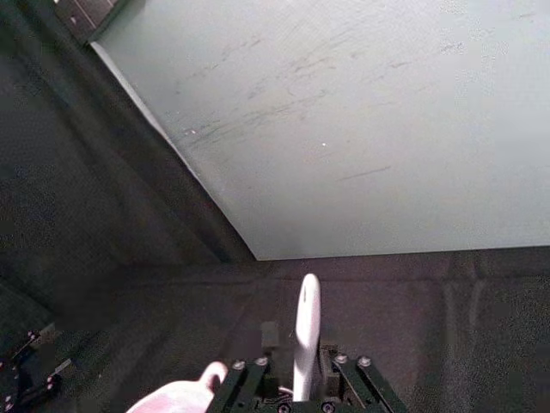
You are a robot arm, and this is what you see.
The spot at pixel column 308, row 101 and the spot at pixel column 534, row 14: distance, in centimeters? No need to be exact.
36cm
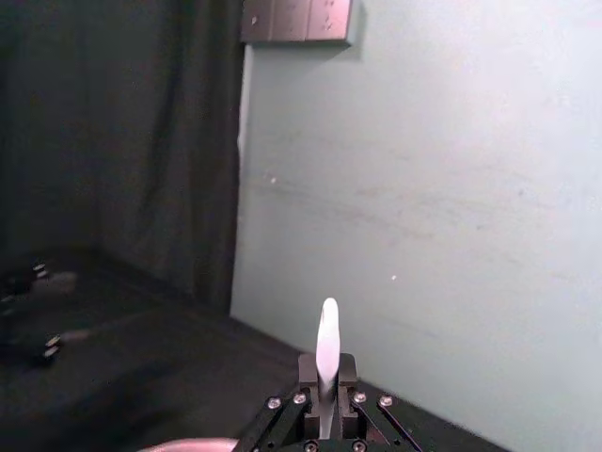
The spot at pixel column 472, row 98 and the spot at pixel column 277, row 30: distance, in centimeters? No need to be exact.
42cm
